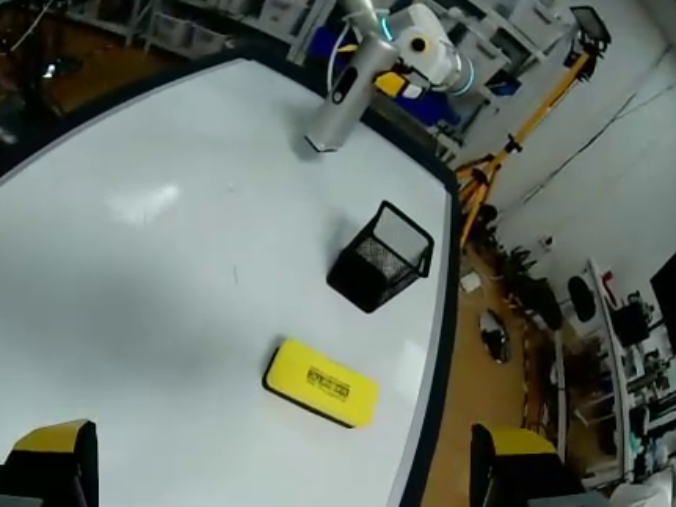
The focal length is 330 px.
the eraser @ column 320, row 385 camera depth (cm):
28.3
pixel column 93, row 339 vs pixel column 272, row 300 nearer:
pixel column 93, row 339
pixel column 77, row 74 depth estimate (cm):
141.1
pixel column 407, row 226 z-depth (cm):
38.2
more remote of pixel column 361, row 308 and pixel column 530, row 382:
pixel column 530, row 382
